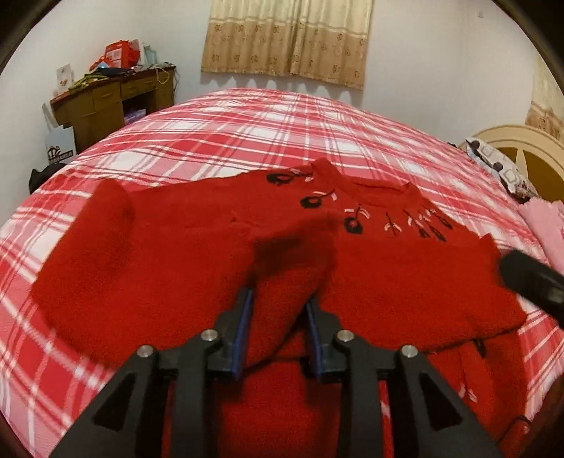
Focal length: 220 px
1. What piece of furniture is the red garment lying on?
Bed
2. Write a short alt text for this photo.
A red long-sleeved garment with dark decorations lies on a bed with a red and white plaid cover.
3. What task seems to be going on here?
The gripper seems to be folding or arranging a piece of clothing on a bed.
4. Where along the depth axis is point 422,226, counting from the camera? Use centimetres.
19.9 cm
5. 24 cm: is the red knit sweater at 388,275 farther than that from the camera?
no
6. What is the depth value of the cluttered wooden desk at 113,102? Use centimetres.
86.8 cm
7. I'd like the distance from the camera to point 447,311. Use centimetres.
11.6 cm
